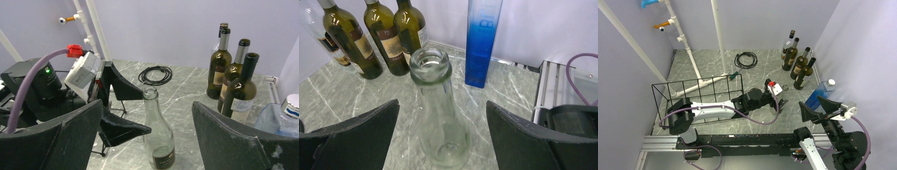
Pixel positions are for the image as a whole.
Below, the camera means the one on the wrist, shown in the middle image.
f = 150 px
To center on the metal rail at <542, 88>, the arm must translate right.
The fingertips would draw even with the blue bottle at <480, 42> after a forward move of 200 mm.
To center on the blue bottle at <480, 42>, the arm must translate right.
The metal rail at <542, 88> lies at roughly 443 mm from the camera.
